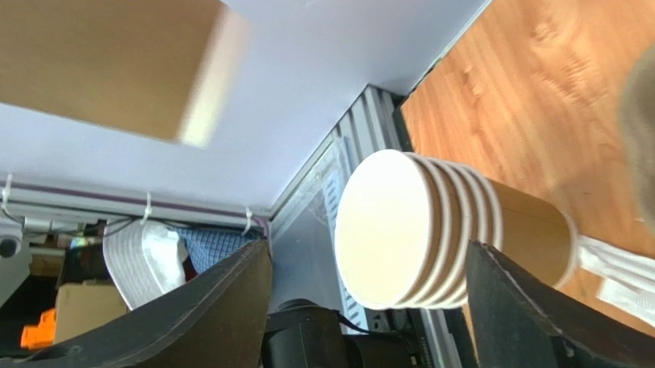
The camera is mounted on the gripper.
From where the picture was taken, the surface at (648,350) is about 68 mm away.
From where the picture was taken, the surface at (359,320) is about 534 mm away.
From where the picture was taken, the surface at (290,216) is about 731 mm away.
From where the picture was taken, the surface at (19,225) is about 823 mm away.
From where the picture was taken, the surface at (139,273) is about 756 mm away.
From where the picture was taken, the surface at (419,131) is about 506 mm away.
